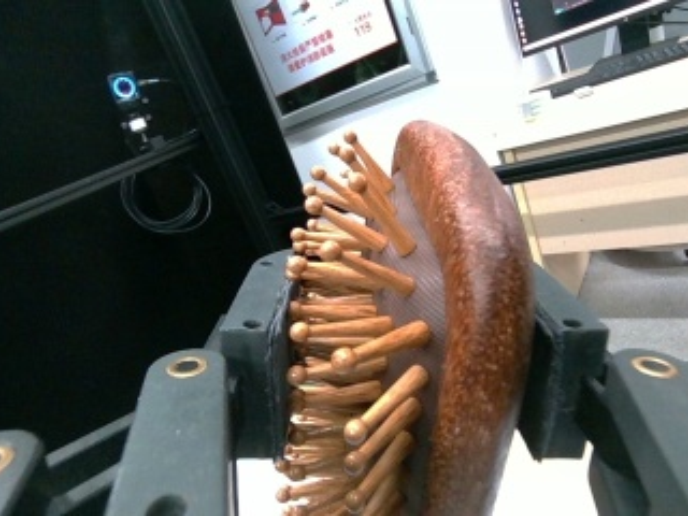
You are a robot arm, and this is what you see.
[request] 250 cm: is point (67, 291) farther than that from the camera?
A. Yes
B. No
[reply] B. No
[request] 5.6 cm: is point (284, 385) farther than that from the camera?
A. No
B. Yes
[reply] B. Yes
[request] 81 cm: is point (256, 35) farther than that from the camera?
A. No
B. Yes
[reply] B. Yes
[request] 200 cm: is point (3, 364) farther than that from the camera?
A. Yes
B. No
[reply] B. No
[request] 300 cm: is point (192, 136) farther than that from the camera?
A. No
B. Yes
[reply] A. No
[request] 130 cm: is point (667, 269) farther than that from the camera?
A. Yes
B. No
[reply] A. Yes
